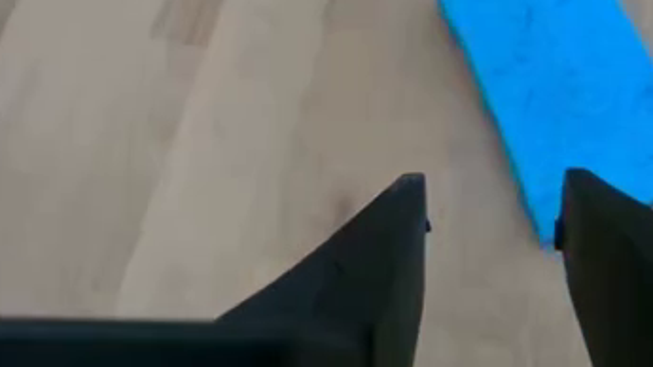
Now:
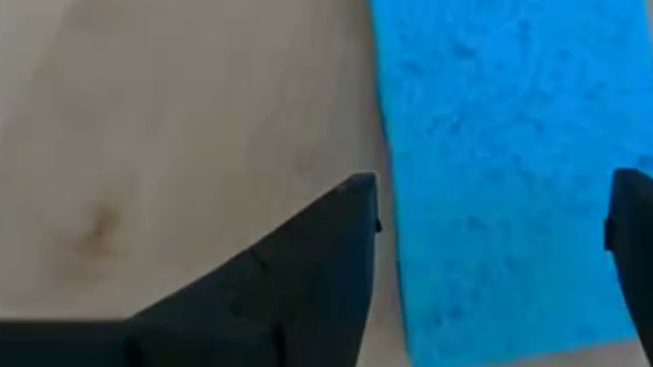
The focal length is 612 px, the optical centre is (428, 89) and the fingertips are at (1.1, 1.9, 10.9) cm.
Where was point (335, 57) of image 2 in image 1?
[453, 89]
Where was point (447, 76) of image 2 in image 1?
[520, 78]
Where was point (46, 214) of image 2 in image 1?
[305, 207]
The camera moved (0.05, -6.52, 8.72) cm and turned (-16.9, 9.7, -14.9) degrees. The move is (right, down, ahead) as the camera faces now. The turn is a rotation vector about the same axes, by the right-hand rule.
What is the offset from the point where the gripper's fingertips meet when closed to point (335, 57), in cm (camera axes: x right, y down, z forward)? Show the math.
In image 1: (453, 89)
Lens distortion: small
Corrected for the turn = (453, 89) rotated by (16.9, -9.7, 14.9) degrees = (372, -103)
Shift in y = -103 - 57 = -160 px
Pixels from centre = -103 - 89 = -192 px
Depth = (focal length * move down - pixels from centre * move ahead) / shift = (612 * (-6.52) - (-192) * 8.72) / (-160) = (-3990.24 - (-1674.24)) / (-160) = -2316 / (-160) = 14.5 cm
Right of the camera = (x - centre x) * depth / focal length = (335 - 428) * 14.5 / 612 = -2.2 cm
Down from the camera = (y - centre y) * depth / focal length = (57 - 89) * 14.5 / 612 = -0.8 cm
Offset = (right, down, depth) - fingertips = (-2.2, -0.8, 14.5) - (1.1, 1.9, 10.9) = (-3.3, -2.7, 3.6) cm
Between the fingers? no
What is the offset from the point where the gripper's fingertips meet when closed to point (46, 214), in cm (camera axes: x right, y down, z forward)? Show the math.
In image 1: (305, 207)
Lens distortion: small
Corrected for the turn = (305, 207) rotated by (16.9, -9.7, 14.9) degrees = (190, -24)
Shift in y = -24 - 214 = -238 px
Pixels from centre = -24 - 89 = -113 px
Depth = (focal length * move down - pixels from centre * move ahead) / shift = (612 * (-6.52) - (-113) * 8.72) / (-238) = (-3990.24 - (-985.36)) / (-238) = -3004.88 / (-238) = 12.6 cm
Right of the camera = (x - centre x) * depth / focal length = (46 - 428) * 12.6 / 612 = -7.9 cm
Down from the camera = (y - centre y) * depth / focal length = (214 - 89) * 12.6 / 612 = 2.6 cm
Offset = (right, down, depth) - fingertips = (-7.9, 2.6, 12.6) - (1.1, 1.9, 10.9) = (-9.0, 0.7, 1.7) cm
Between the fingers? no
